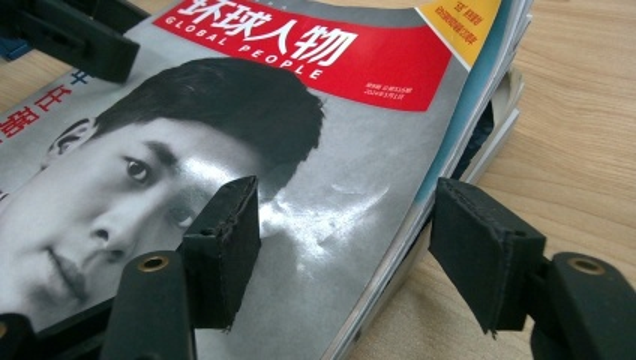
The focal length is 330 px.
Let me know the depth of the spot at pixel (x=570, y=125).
The spot at pixel (x=570, y=125) sits about 16 cm away.
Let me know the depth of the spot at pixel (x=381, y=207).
The spot at pixel (x=381, y=207) sits about 9 cm away.
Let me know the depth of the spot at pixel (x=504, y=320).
The spot at pixel (x=504, y=320) sits about 7 cm away.
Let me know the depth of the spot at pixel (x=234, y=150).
The spot at pixel (x=234, y=150) sits about 12 cm away.
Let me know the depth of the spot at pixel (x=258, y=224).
The spot at pixel (x=258, y=224) sits about 9 cm away.
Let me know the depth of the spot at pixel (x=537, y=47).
The spot at pixel (x=537, y=47) sits about 20 cm away.
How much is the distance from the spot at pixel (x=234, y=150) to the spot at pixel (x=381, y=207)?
Estimated: 6 cm.
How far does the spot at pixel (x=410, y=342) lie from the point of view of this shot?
Approximately 12 cm.
